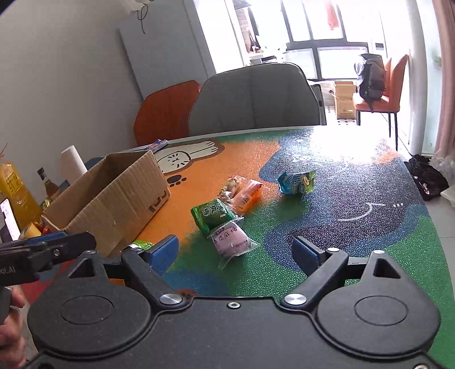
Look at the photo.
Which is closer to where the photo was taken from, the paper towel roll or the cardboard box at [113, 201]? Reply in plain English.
It looks like the cardboard box is nearer.
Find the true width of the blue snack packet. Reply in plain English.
About 30 mm, judging by the image.
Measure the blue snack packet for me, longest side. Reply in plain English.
My estimate is 52 mm.
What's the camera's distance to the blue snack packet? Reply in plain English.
Around 300 mm.
